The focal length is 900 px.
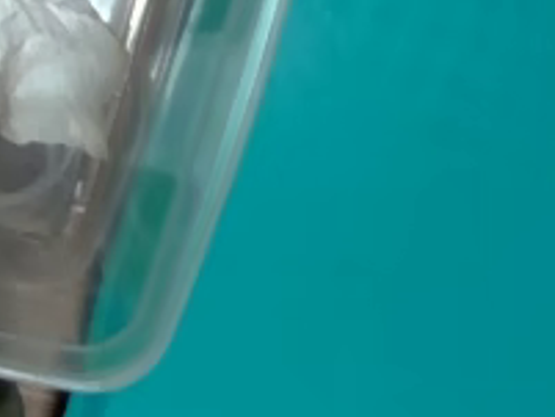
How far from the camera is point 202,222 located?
21.5 cm

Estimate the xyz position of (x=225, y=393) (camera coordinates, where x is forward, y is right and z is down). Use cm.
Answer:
(34.3, -2.1, 6.9)

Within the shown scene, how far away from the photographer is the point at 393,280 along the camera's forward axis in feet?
1.167

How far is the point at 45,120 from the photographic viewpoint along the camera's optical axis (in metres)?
0.271

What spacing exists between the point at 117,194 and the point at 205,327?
0.208 ft

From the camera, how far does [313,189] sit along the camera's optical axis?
1.108ft

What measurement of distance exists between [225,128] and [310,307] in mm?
148

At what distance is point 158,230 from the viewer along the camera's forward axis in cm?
22.1

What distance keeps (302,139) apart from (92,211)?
0.265ft

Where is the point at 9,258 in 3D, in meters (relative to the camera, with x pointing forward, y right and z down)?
(0.304, -0.094, 0.018)

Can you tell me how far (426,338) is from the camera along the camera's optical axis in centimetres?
36.5

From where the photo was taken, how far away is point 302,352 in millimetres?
350

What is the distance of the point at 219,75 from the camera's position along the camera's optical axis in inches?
8.44

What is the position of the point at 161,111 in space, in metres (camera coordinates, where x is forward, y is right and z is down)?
(0.296, -0.039, -0.032)

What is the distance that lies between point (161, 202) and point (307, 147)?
11.1 cm

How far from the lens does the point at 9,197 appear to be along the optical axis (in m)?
0.298

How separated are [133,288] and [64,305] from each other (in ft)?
0.313
